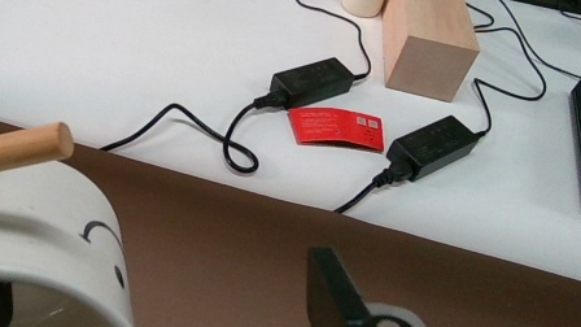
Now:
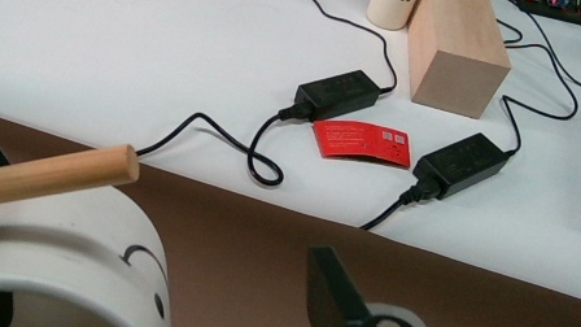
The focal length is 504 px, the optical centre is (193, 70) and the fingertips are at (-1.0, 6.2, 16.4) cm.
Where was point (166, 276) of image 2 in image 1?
[123, 249]
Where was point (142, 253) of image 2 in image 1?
[100, 228]
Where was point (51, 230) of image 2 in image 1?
[11, 215]
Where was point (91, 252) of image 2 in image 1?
[52, 235]
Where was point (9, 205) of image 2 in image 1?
out of view
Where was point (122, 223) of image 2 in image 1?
[80, 202]
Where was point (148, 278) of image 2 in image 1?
[107, 252]
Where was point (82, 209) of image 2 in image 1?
[40, 192]
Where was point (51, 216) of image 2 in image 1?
[10, 201]
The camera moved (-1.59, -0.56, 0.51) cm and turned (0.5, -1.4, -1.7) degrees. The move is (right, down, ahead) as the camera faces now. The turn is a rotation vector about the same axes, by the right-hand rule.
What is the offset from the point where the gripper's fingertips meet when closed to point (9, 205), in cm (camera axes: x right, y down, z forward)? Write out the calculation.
In image 1: out of view, so can't triangulate
Depth by eye ~ 15.7 cm
Right of the camera = (x - centre x) * depth / focal length = (9 - 193) * 15.7 / 504 = -5.7 cm
Down from the camera = (y - centre y) * depth / focal length = (205 - 70) * 15.7 / 504 = 4.2 cm
From the fingertips = (right, down, depth) - fingertips = (-5.7, 4.2, 15.7) - (-1.0, 6.2, 16.4) = (-4.7, -2.0, -0.7) cm
Would closing now pinch that exact spot? no
